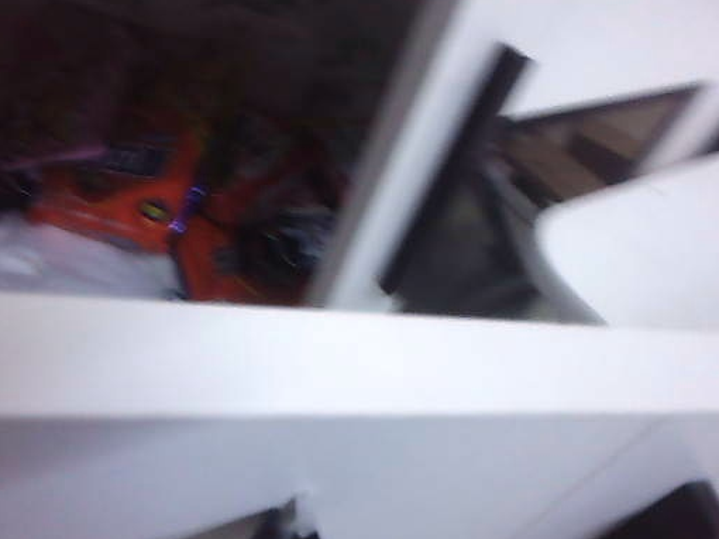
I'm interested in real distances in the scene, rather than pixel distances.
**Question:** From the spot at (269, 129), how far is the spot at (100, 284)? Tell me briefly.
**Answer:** Best guess: 216 mm.

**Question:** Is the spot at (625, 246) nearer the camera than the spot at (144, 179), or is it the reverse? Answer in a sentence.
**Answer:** It looks like the spot at (625, 246) is nearer.

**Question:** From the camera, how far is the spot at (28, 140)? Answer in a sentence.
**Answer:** The depth is 542 mm.

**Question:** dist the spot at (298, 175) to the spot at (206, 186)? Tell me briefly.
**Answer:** approx 92 mm

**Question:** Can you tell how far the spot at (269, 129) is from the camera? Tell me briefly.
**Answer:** Depth: 624 mm.

